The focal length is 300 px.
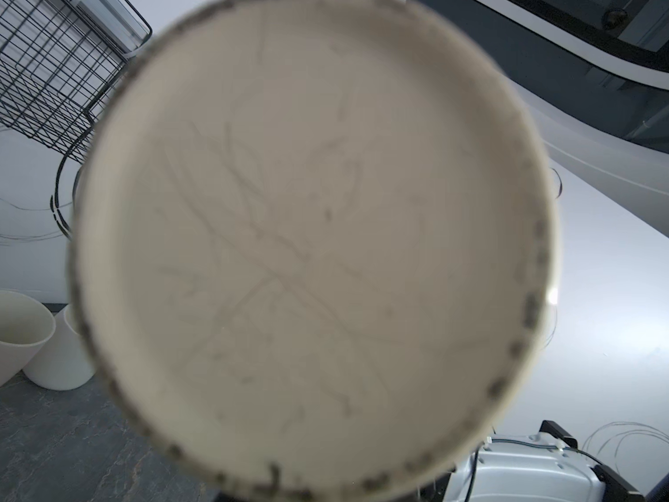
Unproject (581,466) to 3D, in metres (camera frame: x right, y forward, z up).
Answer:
(0.246, 0.312, -0.201)

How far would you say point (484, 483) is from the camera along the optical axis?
28.5cm

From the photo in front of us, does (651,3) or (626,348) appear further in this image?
(651,3)

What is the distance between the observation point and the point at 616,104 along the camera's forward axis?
1.937m

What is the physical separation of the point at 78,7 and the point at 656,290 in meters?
1.068

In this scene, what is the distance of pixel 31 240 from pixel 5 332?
162 millimetres

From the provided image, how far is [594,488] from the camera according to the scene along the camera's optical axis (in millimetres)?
306

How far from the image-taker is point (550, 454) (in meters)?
0.314

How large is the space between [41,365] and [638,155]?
2756 mm

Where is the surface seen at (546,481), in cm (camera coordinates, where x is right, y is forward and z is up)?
(20.4, 29.9, -20.8)

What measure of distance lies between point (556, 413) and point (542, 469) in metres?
0.468

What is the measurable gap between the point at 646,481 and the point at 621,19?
7.164 ft

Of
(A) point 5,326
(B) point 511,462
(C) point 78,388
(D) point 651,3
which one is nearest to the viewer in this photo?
(B) point 511,462

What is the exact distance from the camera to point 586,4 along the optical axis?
189.5 cm

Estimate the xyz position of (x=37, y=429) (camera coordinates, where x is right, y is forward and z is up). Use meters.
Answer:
(-0.367, 0.343, -0.205)

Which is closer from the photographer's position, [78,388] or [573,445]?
[573,445]

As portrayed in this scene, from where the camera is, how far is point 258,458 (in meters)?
0.054

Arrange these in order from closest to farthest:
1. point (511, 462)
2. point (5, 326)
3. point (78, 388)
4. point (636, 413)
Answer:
point (511, 462), point (5, 326), point (78, 388), point (636, 413)

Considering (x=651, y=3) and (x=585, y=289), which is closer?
(x=585, y=289)

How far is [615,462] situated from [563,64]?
214.1 centimetres

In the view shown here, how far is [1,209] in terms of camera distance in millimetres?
376

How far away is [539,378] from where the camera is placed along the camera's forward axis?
0.679 m

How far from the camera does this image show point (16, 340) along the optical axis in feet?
1.103
